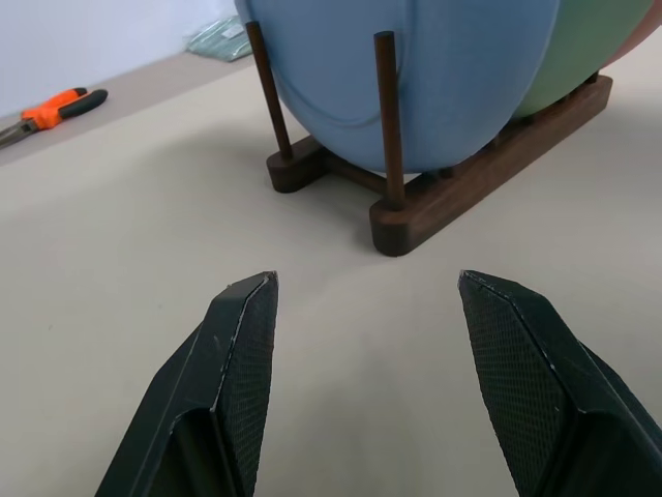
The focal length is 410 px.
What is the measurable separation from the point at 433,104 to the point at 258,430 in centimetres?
13.1

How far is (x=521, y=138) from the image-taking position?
0.23 meters

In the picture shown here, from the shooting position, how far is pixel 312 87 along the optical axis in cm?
20.3

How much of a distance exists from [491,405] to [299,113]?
0.18m

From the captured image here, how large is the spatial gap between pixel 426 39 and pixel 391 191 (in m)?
0.07

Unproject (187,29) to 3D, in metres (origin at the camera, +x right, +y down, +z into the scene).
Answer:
(-0.219, -0.339, 0.621)

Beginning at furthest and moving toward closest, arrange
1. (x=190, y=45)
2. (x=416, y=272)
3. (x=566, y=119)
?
1. (x=190, y=45)
2. (x=566, y=119)
3. (x=416, y=272)

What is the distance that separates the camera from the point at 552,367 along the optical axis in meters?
0.06

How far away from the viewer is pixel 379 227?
0.636 ft

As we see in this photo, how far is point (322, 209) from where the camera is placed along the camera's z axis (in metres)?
0.24

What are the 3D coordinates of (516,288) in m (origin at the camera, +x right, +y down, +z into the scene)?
(0.038, 0.008, 0.083)

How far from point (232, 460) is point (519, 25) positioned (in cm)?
14.5

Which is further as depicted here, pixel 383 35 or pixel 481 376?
pixel 383 35

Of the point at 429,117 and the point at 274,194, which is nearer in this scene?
the point at 429,117

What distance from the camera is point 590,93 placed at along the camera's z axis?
0.26 m

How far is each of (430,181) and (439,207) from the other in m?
0.02

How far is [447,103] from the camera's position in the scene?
154 mm

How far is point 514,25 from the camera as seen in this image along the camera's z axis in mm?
129

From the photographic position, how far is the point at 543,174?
0.754 feet

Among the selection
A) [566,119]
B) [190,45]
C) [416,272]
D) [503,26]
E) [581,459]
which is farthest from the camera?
[190,45]

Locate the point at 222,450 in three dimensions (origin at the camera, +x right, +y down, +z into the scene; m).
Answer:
(-0.016, 0.031, 0.062)

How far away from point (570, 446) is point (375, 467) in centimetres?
5.8

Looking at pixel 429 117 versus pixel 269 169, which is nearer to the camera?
pixel 429 117
